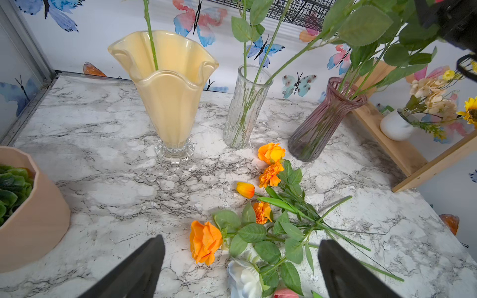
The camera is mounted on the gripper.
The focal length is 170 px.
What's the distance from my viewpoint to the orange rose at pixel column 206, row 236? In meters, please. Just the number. 0.281
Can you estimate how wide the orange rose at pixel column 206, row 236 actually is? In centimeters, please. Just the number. 5.4
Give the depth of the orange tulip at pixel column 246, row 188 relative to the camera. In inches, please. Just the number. 14.6
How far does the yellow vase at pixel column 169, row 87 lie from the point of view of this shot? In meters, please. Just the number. 0.236
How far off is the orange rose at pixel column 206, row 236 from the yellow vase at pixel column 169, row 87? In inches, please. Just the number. 8.9
